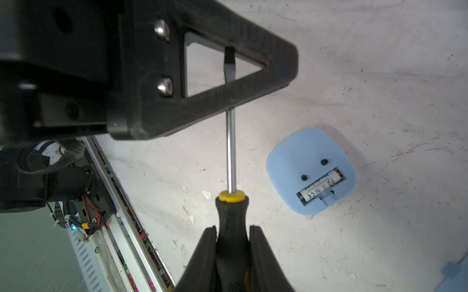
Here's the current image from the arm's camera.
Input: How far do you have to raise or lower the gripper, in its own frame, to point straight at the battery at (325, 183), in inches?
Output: 1.6 inches down
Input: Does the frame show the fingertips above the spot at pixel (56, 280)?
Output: yes
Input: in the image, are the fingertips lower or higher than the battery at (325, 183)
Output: lower
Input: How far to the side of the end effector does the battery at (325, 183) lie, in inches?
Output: 4.4 inches right
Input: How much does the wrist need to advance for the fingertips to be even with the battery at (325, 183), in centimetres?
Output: 9.4 centimetres
